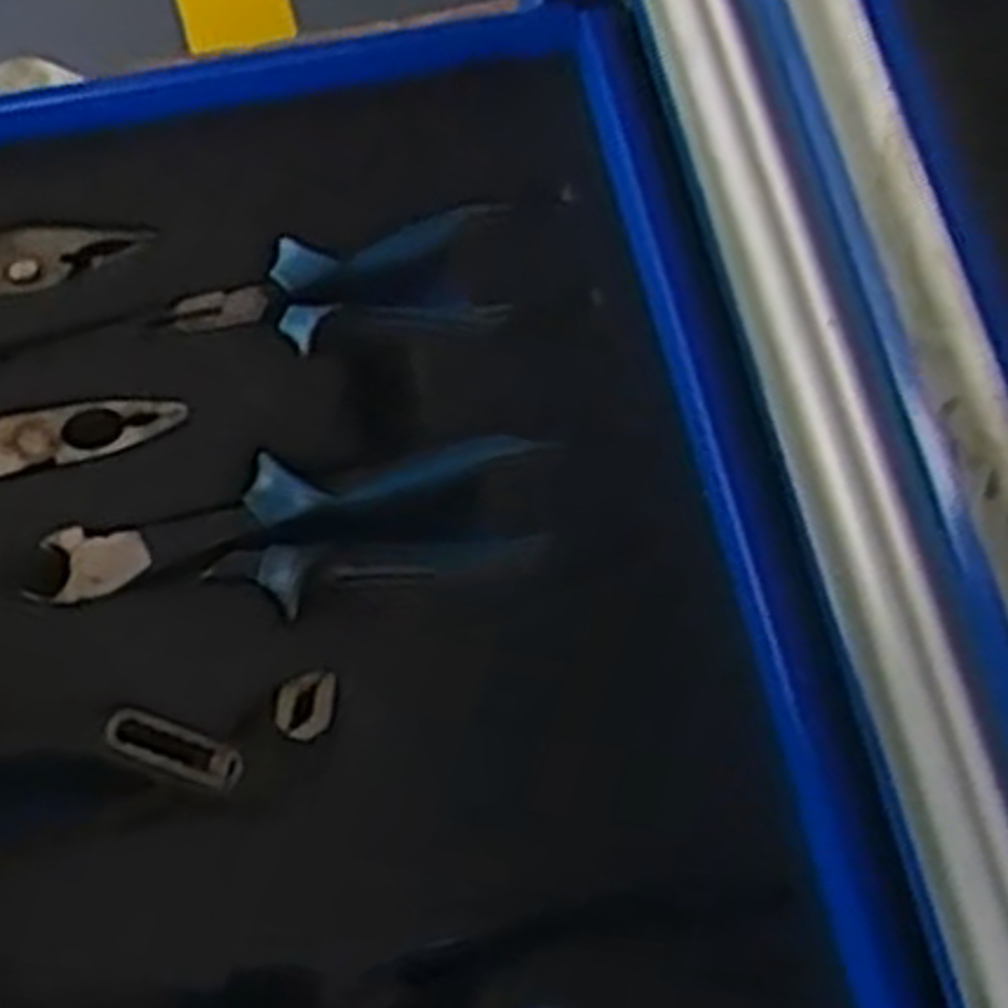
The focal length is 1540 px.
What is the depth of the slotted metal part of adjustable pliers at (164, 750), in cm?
47.6
